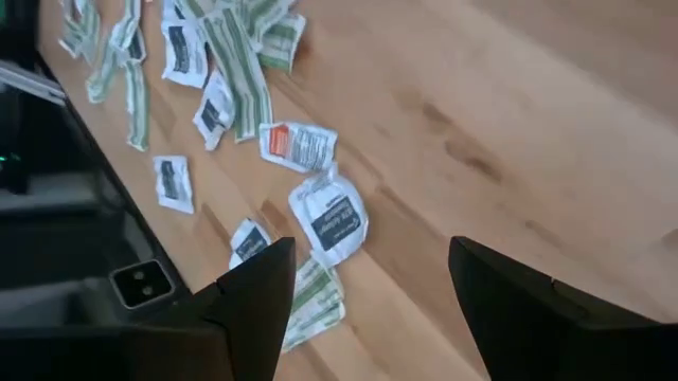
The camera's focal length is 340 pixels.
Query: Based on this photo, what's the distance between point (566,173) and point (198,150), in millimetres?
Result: Roughly 259 mm.
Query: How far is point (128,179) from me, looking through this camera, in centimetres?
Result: That's 37.1 cm.
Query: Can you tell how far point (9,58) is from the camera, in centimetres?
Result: 46.6 cm from the camera.
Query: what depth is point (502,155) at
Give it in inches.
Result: Depth: 5.9 in.
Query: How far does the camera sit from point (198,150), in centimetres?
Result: Somewhere near 28.4 cm.
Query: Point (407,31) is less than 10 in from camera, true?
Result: Yes
